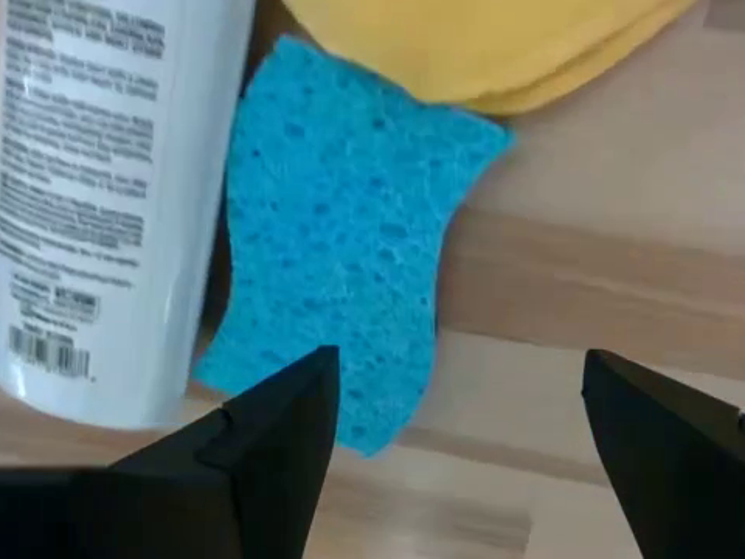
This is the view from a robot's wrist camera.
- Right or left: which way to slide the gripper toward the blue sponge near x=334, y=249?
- Pretty sure it's left.
